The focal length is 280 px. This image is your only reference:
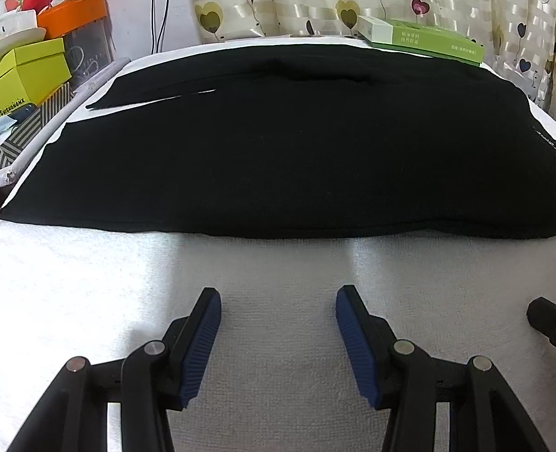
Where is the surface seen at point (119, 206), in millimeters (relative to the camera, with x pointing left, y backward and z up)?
(103, -161, 13)

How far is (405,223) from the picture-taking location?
0.14 m

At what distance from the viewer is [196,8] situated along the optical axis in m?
0.43

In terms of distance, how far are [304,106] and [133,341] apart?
207mm

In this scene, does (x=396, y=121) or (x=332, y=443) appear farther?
(x=396, y=121)

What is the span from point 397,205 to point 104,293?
168 millimetres

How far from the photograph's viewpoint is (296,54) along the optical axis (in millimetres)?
267

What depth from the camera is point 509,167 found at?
0.520 ft

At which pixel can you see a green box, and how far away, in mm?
(421,39), 365 mm

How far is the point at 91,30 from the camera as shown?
429mm

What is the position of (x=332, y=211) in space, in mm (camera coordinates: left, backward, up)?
(-28, -145, 7)

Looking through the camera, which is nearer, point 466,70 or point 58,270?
point 58,270

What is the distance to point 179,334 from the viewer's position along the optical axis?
84 millimetres

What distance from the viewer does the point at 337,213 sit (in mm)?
144

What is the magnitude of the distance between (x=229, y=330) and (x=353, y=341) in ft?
0.18

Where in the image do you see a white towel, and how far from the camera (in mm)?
(99, 272), 137 mm

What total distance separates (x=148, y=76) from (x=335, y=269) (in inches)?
13.86

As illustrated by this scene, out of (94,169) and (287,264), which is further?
(94,169)

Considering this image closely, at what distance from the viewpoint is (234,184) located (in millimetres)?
163

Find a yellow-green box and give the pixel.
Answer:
(15, 83)
